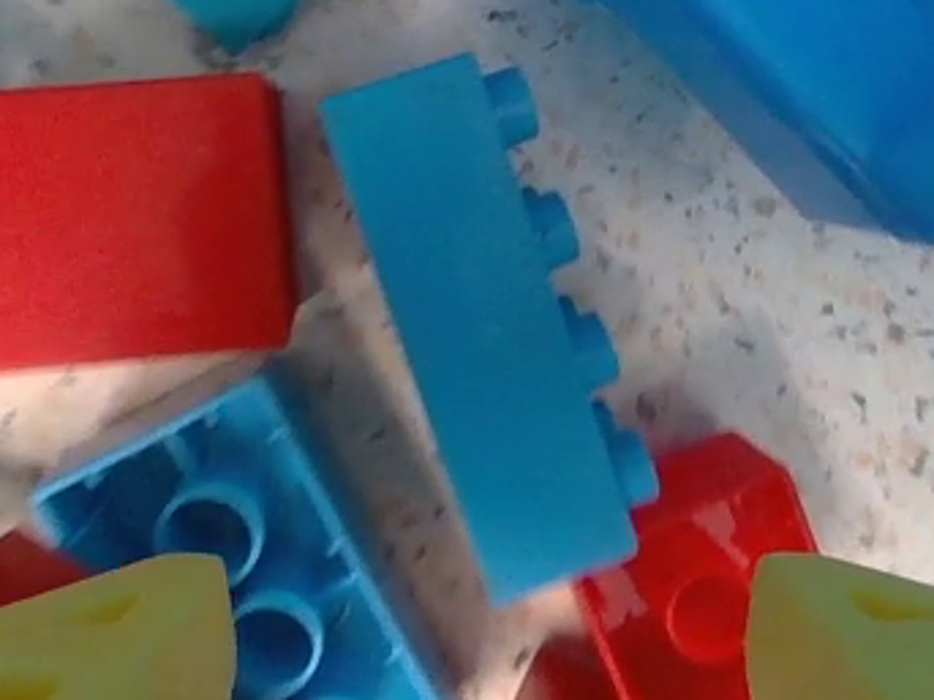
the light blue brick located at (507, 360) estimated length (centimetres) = 6
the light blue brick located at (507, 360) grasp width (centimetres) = 2
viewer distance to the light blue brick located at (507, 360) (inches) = 5
